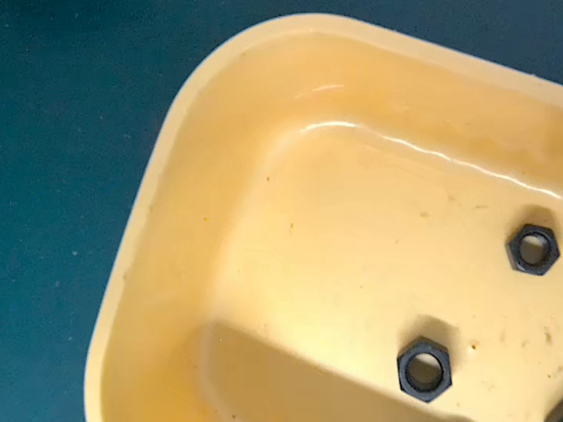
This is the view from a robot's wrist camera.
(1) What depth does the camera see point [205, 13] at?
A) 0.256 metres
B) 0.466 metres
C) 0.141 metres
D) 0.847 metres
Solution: A
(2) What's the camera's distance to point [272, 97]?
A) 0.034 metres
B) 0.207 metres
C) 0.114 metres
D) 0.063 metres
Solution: B
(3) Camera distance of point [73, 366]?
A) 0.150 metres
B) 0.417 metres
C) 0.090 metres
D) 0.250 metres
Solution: D
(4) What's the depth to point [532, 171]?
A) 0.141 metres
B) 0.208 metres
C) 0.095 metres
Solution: B
